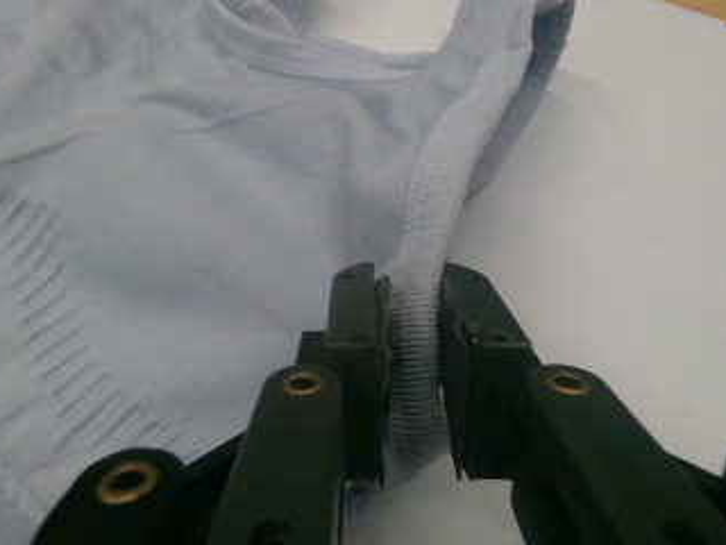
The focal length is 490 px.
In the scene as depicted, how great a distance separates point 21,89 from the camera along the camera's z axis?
197 mm

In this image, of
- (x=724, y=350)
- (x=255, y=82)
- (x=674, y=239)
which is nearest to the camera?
(x=724, y=350)

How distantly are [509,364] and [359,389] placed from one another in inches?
0.92

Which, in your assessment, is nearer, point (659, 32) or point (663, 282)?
point (663, 282)

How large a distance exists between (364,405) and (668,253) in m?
0.150

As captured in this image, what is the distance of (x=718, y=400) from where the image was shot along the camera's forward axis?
0.146 meters

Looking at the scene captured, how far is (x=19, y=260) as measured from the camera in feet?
0.504

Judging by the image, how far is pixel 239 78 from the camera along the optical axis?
0.206 m

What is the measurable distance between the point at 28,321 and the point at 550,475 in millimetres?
140

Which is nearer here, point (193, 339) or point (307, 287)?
point (193, 339)

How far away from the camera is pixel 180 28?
0.218 meters

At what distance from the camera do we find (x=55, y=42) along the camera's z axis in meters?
0.212

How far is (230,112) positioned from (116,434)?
5.13 inches

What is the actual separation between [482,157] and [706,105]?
0.118 metres

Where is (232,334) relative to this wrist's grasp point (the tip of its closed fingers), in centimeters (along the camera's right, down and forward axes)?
(-4.7, 0.9, 2.9)

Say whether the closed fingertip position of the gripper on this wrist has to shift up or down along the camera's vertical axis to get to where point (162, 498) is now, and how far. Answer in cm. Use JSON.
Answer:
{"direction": "down", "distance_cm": 1.7}

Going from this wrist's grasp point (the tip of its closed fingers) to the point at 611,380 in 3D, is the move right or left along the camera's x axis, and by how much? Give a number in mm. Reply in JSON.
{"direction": "right", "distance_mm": 66}

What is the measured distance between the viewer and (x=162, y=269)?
0.151 meters

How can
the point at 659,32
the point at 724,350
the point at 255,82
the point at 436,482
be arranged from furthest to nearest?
the point at 659,32, the point at 255,82, the point at 724,350, the point at 436,482

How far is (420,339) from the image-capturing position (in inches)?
3.85

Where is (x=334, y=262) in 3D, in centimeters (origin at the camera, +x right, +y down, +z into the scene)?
(-1.0, -0.3, 16.6)

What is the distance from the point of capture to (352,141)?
0.192 metres

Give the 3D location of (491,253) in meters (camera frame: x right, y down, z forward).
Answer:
(0.045, -0.007, 0.174)

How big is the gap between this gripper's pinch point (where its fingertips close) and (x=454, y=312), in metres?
0.025

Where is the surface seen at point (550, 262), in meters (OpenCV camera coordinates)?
(0.066, -0.004, 0.173)

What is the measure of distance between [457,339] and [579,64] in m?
0.213
